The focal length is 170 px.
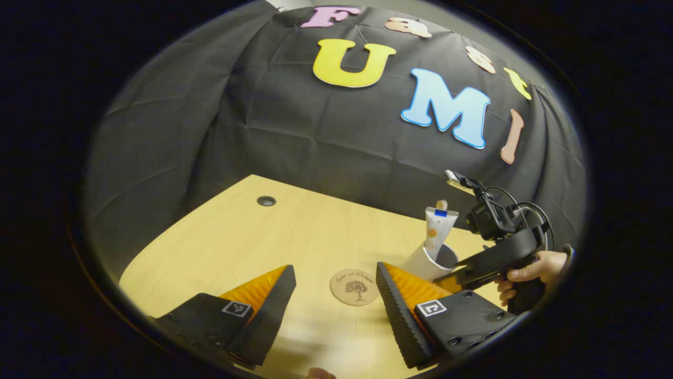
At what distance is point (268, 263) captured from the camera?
28.5 cm

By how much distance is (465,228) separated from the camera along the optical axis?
0.70 meters

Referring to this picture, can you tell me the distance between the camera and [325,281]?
0.925 feet

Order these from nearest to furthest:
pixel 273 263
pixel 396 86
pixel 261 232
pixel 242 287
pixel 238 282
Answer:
1. pixel 242 287
2. pixel 238 282
3. pixel 273 263
4. pixel 261 232
5. pixel 396 86

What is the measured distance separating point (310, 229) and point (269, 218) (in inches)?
4.67

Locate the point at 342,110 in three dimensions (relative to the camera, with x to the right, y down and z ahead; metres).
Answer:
(0.025, -0.408, 0.654)

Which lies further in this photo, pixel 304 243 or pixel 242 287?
pixel 304 243

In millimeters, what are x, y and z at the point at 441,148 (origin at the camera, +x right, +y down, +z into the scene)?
(454, -216, 602)

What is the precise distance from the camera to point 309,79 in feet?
2.03

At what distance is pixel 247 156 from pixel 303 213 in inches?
21.20

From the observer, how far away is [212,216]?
1.148 feet

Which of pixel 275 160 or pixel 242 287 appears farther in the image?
pixel 275 160

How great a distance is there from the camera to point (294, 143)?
28.51 inches

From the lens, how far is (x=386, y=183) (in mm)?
708

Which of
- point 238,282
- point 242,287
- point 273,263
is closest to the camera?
point 242,287

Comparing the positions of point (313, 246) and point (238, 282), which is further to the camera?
point (313, 246)

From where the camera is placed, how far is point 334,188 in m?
0.76

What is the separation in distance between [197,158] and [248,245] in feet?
2.72

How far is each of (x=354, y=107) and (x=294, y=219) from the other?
1.882ft

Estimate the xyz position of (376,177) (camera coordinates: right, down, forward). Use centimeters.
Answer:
(17.2, -7.6, 70.8)

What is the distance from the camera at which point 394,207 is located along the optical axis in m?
0.74

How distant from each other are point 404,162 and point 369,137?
187 mm

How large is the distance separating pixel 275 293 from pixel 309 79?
0.87 metres
